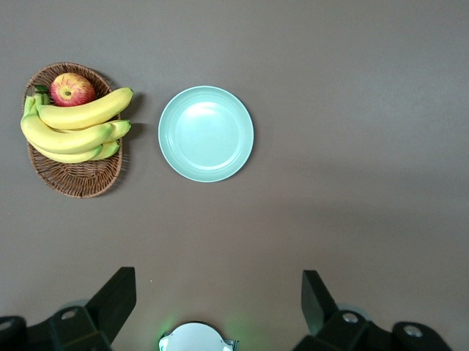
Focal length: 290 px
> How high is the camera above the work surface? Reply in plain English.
The camera is 61.5 centimetres above the work surface.
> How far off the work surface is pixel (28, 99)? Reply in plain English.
Measured up from the work surface, pixel (28, 99) is at 7.3 centimetres.
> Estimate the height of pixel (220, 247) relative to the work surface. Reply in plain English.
Relative to the work surface, the height of pixel (220, 247) is 0.0 centimetres.
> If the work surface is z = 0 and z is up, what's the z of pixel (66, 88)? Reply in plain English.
Relative to the work surface, the height of pixel (66, 88) is 7.3 centimetres.
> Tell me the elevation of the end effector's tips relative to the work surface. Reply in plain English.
The tool tip's height over the work surface is 46.9 centimetres.
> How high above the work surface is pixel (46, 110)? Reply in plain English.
Measured up from the work surface, pixel (46, 110) is at 8.8 centimetres.
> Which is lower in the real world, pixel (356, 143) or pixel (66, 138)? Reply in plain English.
Of pixel (356, 143) and pixel (66, 138), pixel (356, 143) is lower.
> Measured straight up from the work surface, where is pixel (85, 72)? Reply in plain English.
Relative to the work surface, the height of pixel (85, 72) is 3.4 centimetres.
